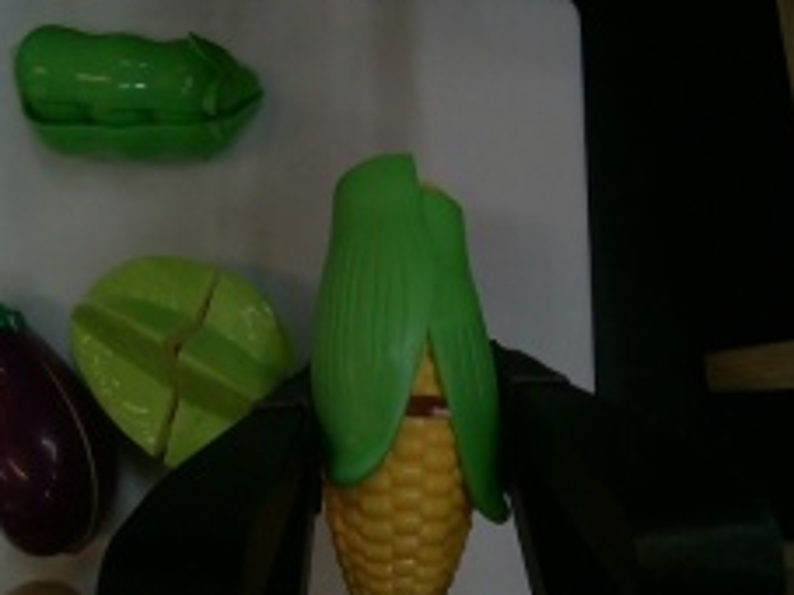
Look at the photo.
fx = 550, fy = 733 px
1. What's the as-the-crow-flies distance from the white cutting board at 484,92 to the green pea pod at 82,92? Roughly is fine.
Straight line: 13 cm.
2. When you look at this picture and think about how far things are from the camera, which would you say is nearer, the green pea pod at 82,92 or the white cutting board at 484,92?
The green pea pod is closest.
